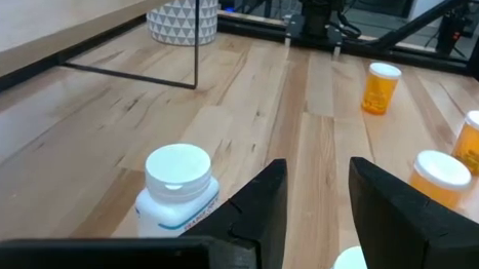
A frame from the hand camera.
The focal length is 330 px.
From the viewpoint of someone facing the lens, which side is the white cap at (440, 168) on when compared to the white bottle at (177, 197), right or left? left
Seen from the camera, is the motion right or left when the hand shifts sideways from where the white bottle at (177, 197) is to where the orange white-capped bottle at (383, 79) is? right
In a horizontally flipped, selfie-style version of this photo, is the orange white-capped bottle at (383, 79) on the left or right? left
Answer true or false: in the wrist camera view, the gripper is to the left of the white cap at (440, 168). true
